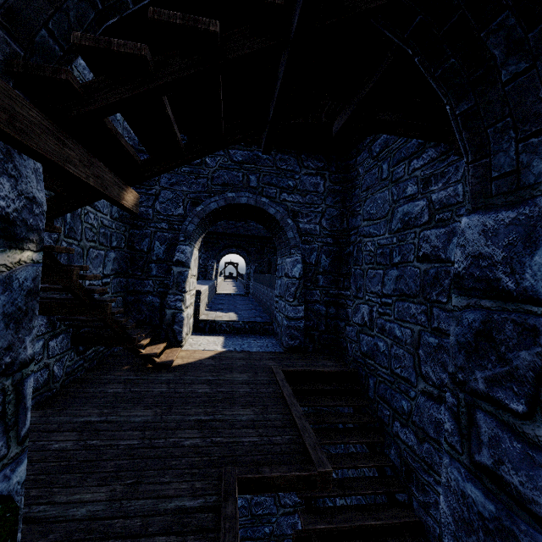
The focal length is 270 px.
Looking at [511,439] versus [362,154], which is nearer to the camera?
[511,439]

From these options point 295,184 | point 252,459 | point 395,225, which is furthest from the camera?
point 295,184

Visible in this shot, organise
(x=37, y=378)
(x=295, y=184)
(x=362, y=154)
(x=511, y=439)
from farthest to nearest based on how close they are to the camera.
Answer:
(x=295, y=184) → (x=362, y=154) → (x=37, y=378) → (x=511, y=439)

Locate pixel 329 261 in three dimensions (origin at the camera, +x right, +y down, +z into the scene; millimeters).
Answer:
(1743, -288, 8023)

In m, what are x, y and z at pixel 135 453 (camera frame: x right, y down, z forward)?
(-1.58, 2.13, 3.16)

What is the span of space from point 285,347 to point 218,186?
4903mm

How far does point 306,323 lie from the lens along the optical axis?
7918 millimetres

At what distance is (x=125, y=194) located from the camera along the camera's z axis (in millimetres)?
2363

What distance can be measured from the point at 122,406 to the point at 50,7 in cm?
461

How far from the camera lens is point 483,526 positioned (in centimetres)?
170

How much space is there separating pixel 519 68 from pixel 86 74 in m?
6.12

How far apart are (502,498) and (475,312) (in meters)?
1.08

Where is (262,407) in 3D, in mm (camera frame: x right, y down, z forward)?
(-132, 2251, 4461)

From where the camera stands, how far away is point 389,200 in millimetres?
5855

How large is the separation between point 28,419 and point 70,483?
168 centimetres

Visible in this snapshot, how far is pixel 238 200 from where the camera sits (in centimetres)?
753

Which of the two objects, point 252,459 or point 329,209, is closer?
point 252,459

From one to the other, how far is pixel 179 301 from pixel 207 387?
276cm

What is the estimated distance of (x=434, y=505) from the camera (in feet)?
13.5

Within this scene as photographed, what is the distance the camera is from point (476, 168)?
1.89 m

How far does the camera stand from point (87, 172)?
1734 millimetres

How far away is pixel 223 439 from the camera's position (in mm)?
3529

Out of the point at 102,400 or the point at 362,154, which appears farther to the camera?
the point at 362,154
